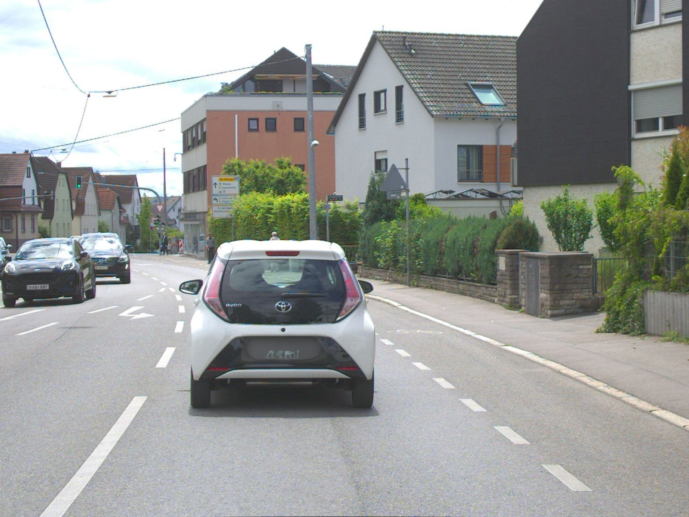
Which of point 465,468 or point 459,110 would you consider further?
point 459,110

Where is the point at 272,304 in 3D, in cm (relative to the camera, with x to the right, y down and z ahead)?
(-59, 38, 1210)

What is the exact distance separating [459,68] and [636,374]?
52738mm

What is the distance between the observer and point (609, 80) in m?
39.6

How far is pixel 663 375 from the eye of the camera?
15.4m

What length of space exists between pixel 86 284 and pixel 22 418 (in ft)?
70.6

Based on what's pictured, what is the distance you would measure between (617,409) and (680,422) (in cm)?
111

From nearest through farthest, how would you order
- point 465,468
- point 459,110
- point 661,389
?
point 465,468 < point 661,389 < point 459,110

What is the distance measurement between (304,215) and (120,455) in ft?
176

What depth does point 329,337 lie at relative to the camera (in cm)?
1209

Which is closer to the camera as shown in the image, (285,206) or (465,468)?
(465,468)

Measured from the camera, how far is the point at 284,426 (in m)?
11.7

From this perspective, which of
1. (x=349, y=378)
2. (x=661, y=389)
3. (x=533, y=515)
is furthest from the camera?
(x=661, y=389)

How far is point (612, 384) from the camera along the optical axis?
1508 centimetres

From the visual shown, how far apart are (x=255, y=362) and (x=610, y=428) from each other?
291 centimetres

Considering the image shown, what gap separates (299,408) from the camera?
41.8 feet

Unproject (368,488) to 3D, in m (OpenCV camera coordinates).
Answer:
(0.15, 1.40, 9.04)

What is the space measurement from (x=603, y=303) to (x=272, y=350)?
50.6 ft

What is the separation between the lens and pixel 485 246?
33643mm

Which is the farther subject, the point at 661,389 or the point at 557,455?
the point at 661,389

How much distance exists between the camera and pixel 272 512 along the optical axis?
8168mm

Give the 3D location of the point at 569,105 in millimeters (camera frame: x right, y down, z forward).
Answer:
(6301, -4247, 41341)

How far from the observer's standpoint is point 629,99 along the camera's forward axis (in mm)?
38831
